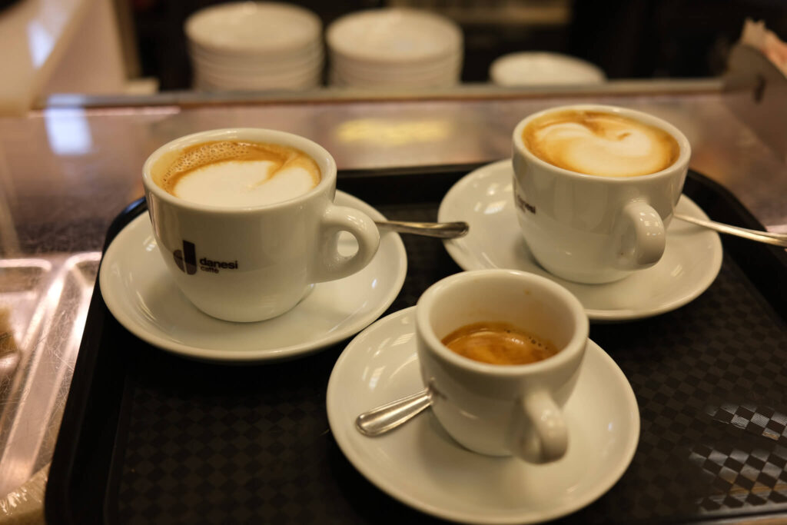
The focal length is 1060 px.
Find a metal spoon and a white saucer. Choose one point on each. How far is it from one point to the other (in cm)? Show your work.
Metal spoon: at (426, 228), depth ≈ 58.8 cm
White saucer: at (244, 342), depth ≈ 52.2 cm
Offset in the image plane ≈ 10.9 cm
Depth offset = 58.8 - 52.2 = 6.6 cm
Total distance = √(offset in the image plane² + depth offset²) = √(10.9² + 6.6²) = 12.7 cm
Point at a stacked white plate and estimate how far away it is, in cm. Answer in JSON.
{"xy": [395, 50], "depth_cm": 103.9}
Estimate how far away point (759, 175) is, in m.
0.722
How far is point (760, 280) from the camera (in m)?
0.585
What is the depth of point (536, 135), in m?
0.583
